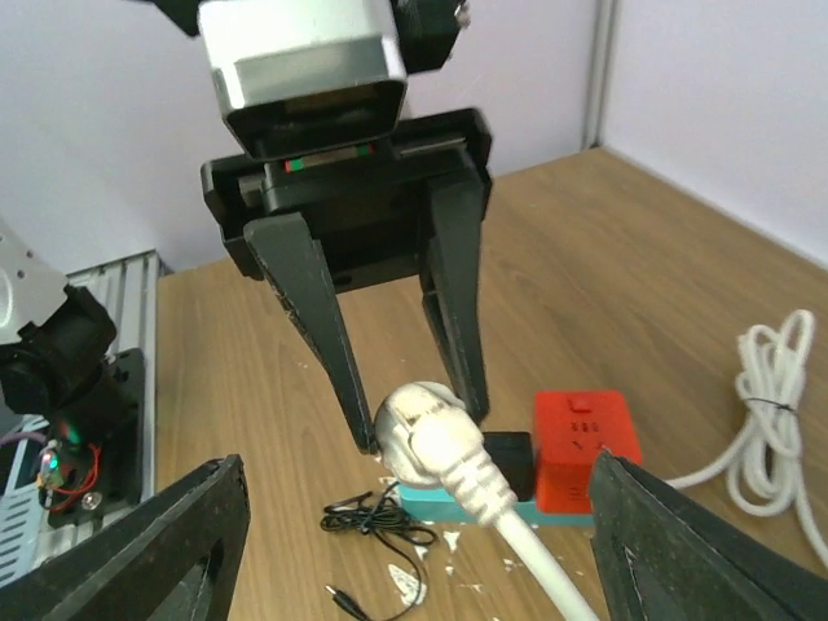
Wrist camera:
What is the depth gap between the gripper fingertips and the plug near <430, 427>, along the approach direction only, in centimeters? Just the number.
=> 4.5
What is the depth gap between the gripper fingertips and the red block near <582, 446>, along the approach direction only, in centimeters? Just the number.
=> 17.1
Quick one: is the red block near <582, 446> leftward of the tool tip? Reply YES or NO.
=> NO
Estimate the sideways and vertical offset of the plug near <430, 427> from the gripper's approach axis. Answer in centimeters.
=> right: 0.4, down: 2.2
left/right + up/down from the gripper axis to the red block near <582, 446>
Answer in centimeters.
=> right: 10.2, down: 14.0
